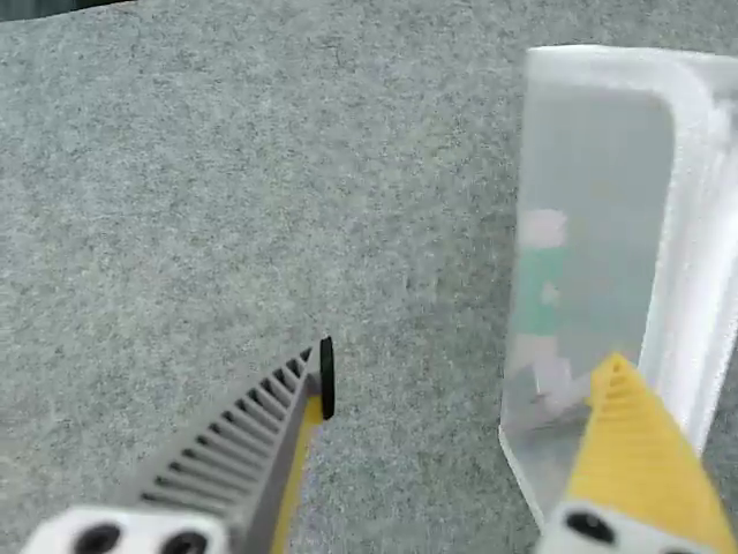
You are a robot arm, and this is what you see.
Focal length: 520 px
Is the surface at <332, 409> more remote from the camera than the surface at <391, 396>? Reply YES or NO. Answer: NO
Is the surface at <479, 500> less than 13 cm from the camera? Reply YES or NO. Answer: NO
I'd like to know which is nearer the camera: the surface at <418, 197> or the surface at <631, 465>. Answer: surface at <631, 465>
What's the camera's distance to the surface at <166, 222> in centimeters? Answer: 34.4
